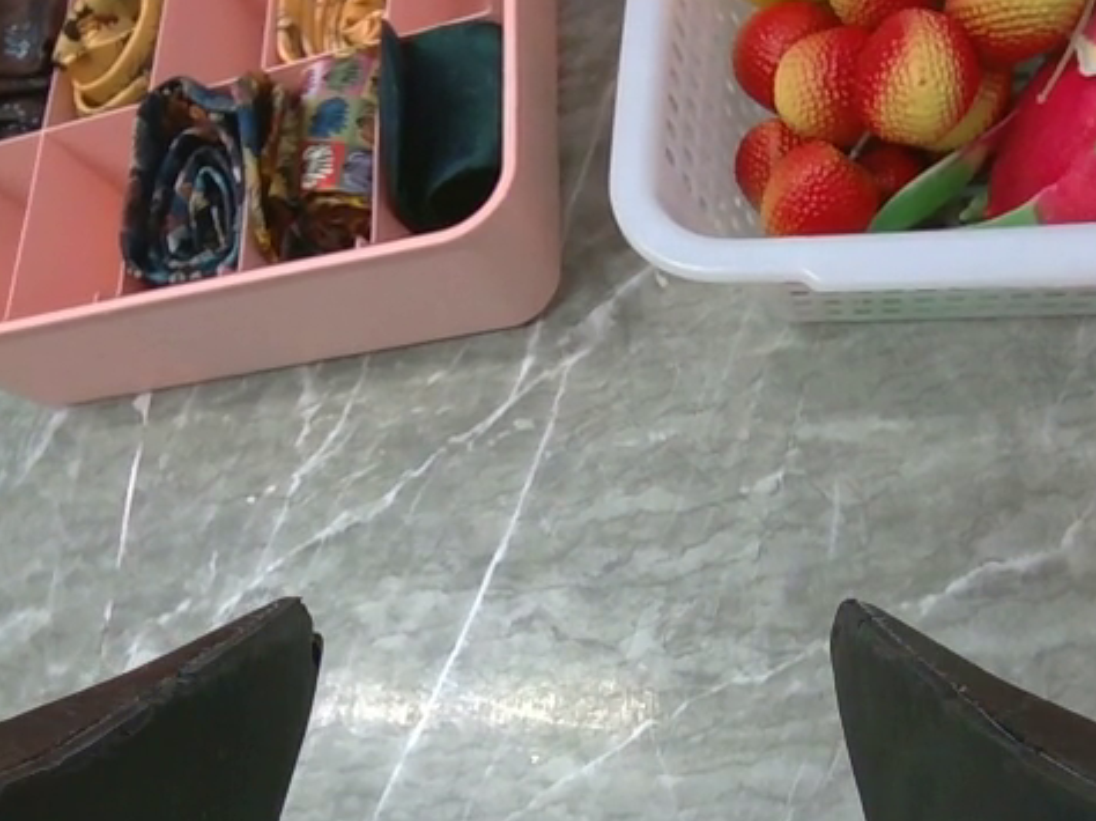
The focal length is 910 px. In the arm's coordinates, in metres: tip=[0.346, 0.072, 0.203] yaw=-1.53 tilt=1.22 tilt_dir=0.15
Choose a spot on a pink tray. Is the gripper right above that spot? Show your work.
Pink tray: pixel (33, 248)
Spot straight below the gripper: (748, 733)
Offset right in the picture ≈ -0.298 m
Offset up in the picture ≈ 0.212 m
Picture right, in the arm's axes = (cos(yaw), sin(yaw)) = (cos(-1.53), sin(-1.53)) = (0.041, -0.999)
Picture up, in the arm's axes = (-sin(yaw), cos(yaw)) = (0.999, 0.041)
Move = offset right · picture right + offset up · picture up = -0.298 · (0.041, -0.999) + 0.212 · (0.999, 0.041) = (0.200, 0.306) m
Goal = tip + move = (0.346, 0.072) + (0.200, 0.306) = (0.546, 0.378) m
Distance to move = √(0.200² + 0.306²) = 0.366 m
Lined up (within 0.02 m)? 0.366 ≥ 0.02, so no
